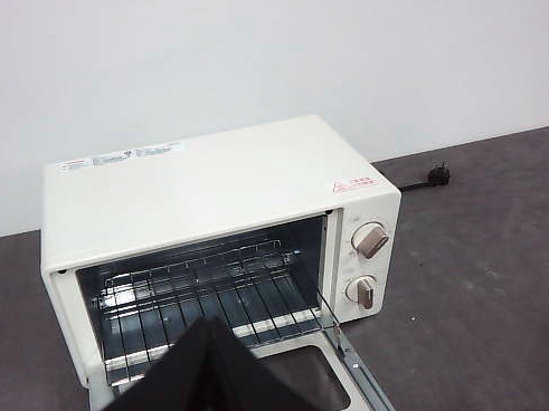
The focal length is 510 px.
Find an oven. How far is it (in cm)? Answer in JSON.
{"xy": [217, 226], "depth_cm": 48.1}
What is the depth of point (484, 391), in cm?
55.2
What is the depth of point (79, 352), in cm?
52.8
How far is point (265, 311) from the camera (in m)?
0.630
